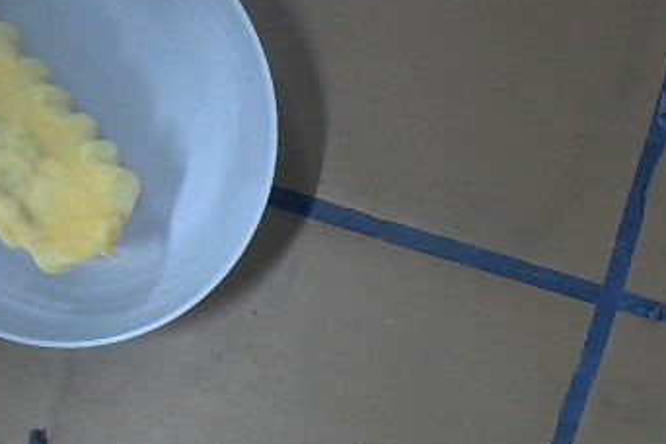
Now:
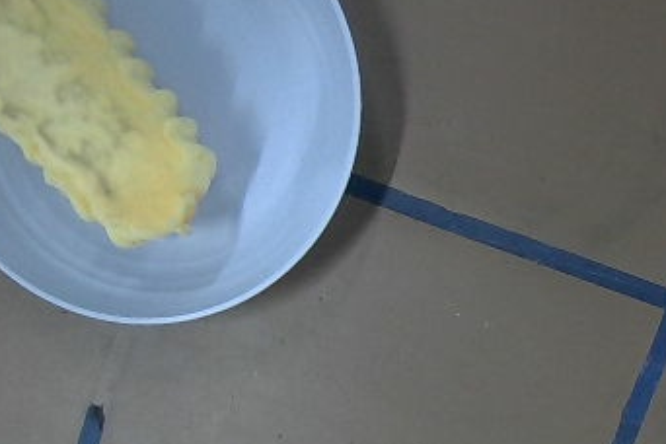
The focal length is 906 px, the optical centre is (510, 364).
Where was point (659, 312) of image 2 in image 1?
[590, 308]
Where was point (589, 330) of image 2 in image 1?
[521, 329]
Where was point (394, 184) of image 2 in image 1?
[320, 195]
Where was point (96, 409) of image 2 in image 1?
[38, 434]
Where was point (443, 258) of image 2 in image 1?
[372, 265]
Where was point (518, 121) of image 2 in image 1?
[439, 126]
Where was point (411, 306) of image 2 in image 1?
[344, 315]
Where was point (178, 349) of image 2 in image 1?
[115, 370]
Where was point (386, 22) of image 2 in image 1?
[302, 34]
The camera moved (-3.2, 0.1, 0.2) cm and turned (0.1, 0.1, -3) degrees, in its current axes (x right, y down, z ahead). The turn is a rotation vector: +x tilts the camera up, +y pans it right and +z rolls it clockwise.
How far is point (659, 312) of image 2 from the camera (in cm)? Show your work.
Same point in image 1: (590, 308)
Lens distortion: small
With the camera's turn undone = (590, 308) rotated by (-0.1, -0.1, 3) degrees = (591, 314)
Disparity in x = 591 - 659 = -68 px
Pixels from centre = 591 - 510 = 81 px
Depth = (focal length × move right - pixels from centre × move ahead) / disparity = (906 × (-3.2) - 81 × 0.2) / (-68) = (-2899.2 - 16.2) / (-68) = -2915.4 / (-68) = 42.9 cm
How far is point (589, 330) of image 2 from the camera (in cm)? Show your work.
Same point in image 1: (521, 329)
Lens distortion: small
With the camera's turn undone = (521, 329) rotated by (-0.1, -0.1, 3) degrees = (521, 331)
Disparity in x = 521 - 589 = -68 px
Pixels from centre = 521 - 510 = 11 px
Depth = (focal length × move right - pixels from centre × move ahead) / disparity = (906 × (-3.2) - 11 × 0.2) / (-68) = (-2899.2 - 2.2) / (-68) = -2901.4 / (-68) = 42.7 cm
